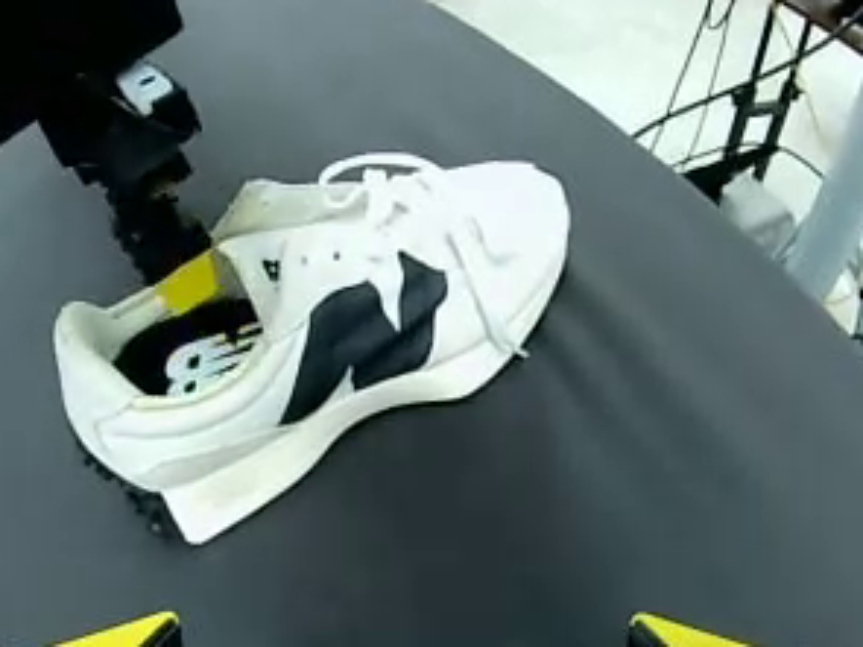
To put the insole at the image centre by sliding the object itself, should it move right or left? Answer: right
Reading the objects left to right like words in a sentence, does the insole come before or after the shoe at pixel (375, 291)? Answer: before
